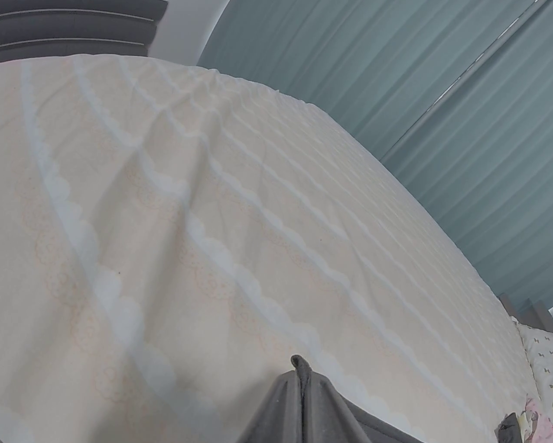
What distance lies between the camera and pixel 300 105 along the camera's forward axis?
0.845 m

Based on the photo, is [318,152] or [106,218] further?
[318,152]

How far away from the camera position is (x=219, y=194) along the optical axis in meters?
0.205

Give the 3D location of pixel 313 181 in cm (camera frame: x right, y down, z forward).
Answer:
(5.6, -6.3, 35.0)

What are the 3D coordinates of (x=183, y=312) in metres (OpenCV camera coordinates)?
(-0.053, 0.049, 0.115)

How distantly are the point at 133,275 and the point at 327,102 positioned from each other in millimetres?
1588

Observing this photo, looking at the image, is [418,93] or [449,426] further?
[418,93]

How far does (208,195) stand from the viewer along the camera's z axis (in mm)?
196

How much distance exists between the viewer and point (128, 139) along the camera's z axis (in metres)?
0.192

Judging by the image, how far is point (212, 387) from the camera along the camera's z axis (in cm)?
9.3

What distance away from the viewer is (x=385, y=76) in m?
1.174

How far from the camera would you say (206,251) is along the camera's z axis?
6.02 inches

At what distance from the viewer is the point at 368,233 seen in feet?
1.083

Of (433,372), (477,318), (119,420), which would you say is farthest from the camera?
(477,318)

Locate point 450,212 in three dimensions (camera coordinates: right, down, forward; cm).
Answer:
(106.2, -9.4, 115.6)

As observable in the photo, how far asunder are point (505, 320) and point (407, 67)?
145.2cm

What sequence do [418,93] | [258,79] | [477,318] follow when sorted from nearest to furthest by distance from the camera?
[477,318] < [418,93] < [258,79]

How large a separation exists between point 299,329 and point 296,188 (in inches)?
7.77

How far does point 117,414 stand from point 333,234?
252mm

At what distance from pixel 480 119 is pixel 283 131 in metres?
1.282

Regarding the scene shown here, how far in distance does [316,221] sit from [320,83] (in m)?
1.482

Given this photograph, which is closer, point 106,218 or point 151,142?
point 106,218

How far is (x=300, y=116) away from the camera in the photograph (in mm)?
679
